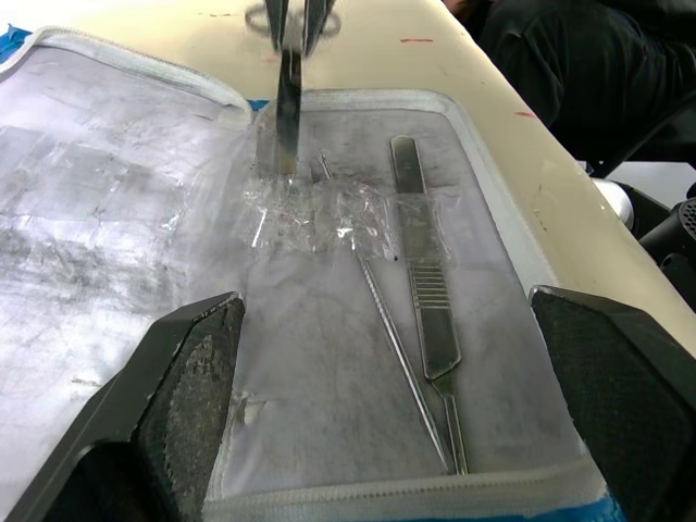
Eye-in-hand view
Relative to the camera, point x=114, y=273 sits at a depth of 100 millimetres.
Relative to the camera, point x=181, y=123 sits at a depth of 152 millimetres.
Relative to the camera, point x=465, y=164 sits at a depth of 149 millimetres.
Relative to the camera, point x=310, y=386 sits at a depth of 89 millimetres.
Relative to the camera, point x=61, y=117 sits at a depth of 138 millimetres.
